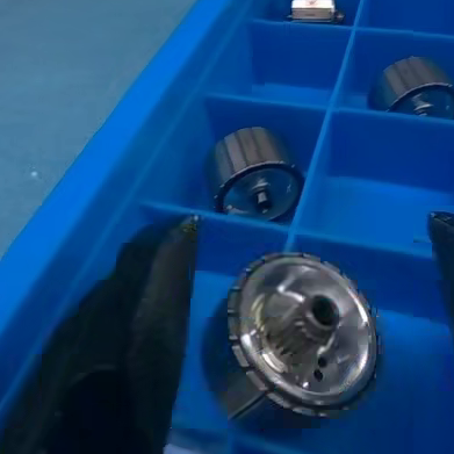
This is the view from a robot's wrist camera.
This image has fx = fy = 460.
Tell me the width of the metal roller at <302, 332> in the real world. 44 mm.
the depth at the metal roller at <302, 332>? 112 mm.
